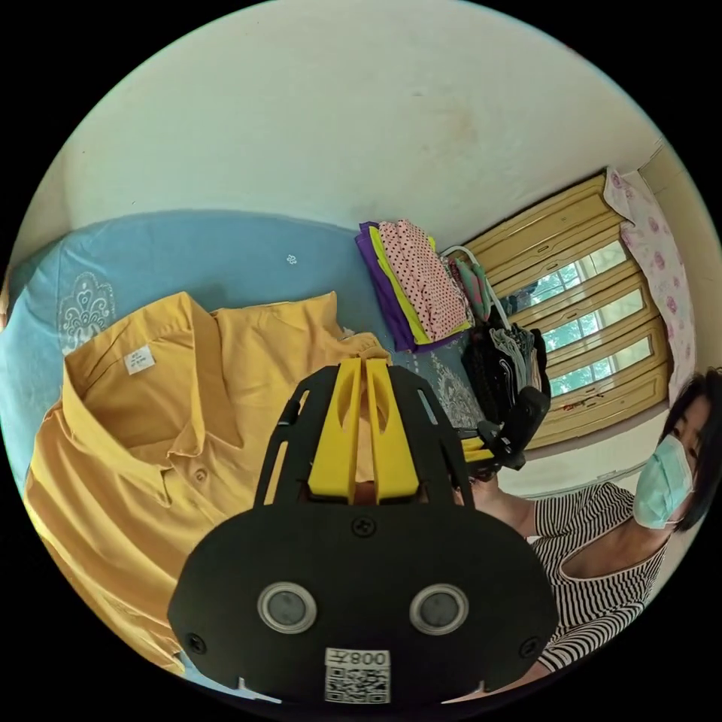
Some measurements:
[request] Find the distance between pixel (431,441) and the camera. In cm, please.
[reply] ~7.5 centimetres.
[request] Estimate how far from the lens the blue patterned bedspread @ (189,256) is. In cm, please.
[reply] ~22.8 centimetres.
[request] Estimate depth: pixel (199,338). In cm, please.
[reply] ~18.9 centimetres.
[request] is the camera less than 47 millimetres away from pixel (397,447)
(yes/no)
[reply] No.
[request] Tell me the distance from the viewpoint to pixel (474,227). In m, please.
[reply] ~1.042 metres.
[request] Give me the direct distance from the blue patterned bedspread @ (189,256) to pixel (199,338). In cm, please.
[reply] ~16.4 centimetres.
